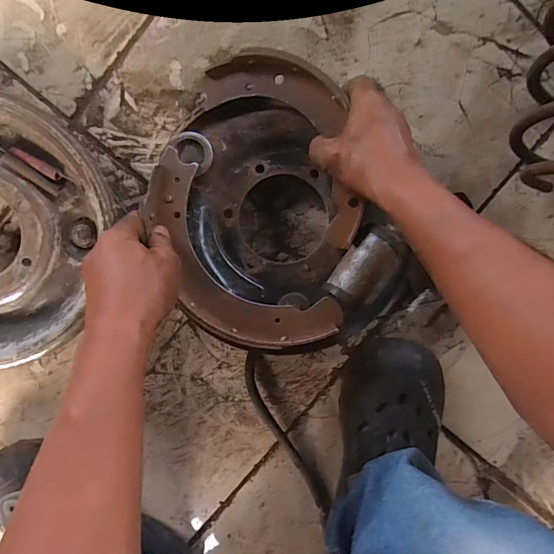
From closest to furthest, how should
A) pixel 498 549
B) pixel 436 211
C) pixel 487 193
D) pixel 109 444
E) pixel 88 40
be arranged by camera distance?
pixel 498 549, pixel 109 444, pixel 436 211, pixel 88 40, pixel 487 193

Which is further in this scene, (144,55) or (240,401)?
(240,401)

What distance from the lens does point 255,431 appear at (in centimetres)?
49.1

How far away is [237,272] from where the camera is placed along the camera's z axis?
41.3 cm

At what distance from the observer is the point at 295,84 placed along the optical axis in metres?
0.39

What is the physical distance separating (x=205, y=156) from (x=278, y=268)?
0.430 feet

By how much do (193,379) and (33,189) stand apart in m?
0.27

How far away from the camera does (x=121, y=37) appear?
1.347 ft

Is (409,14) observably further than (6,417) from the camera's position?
No

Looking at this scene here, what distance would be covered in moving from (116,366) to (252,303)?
0.480 feet

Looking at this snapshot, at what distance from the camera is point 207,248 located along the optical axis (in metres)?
0.41

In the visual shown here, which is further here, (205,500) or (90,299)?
(205,500)

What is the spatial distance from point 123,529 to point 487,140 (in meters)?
0.49

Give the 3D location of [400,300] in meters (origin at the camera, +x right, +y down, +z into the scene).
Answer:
(0.147, 0.028, 0.477)

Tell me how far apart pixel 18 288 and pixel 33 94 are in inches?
7.93

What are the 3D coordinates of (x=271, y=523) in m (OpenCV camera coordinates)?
(-0.007, 0.314, 0.514)

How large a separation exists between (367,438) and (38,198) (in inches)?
16.76

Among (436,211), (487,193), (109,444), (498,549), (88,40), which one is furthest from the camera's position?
(487,193)

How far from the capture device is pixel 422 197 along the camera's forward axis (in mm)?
295

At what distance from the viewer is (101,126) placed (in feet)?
1.40

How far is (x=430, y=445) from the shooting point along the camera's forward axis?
0.45 metres

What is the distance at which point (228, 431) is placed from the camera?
1.610 feet

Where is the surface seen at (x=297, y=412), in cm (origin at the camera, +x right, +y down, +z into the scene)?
(2.5, 16.4, 48.9)
